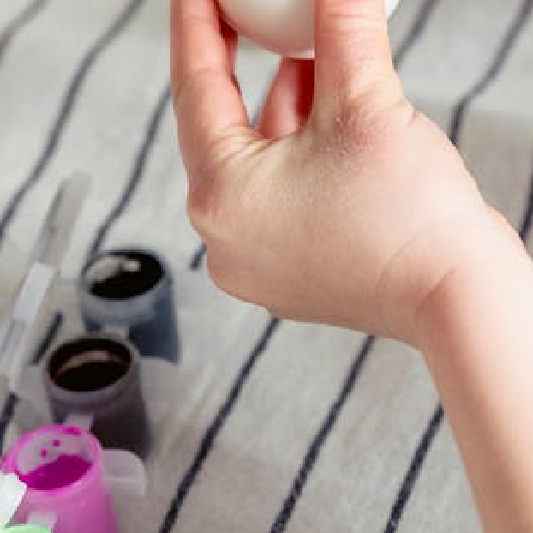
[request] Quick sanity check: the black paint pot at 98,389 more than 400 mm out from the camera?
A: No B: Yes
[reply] B: Yes
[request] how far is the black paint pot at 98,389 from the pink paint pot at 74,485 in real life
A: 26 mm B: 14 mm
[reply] A: 26 mm
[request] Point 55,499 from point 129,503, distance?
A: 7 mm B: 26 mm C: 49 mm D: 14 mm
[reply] B: 26 mm
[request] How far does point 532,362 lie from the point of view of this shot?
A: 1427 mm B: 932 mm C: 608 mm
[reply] C: 608 mm
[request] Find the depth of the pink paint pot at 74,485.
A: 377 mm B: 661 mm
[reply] B: 661 mm
